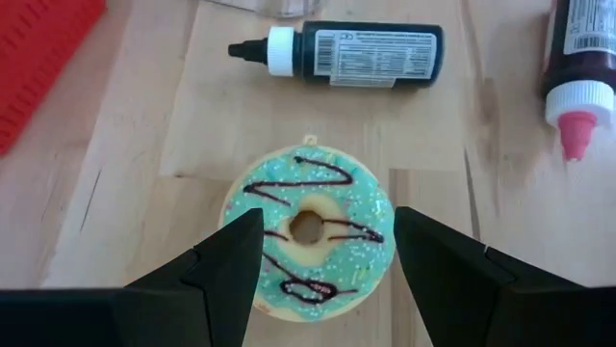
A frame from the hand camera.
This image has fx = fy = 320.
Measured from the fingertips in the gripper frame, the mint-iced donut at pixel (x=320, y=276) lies 0.5 cm left, 3.0 cm down and 1.0 cm forward.
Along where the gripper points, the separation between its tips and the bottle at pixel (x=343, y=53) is 8.3 cm.
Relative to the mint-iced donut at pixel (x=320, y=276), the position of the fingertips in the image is higher.
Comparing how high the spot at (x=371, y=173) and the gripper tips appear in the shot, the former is higher.
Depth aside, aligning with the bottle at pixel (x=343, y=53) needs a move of 0.9 cm right and 5.6 cm up.
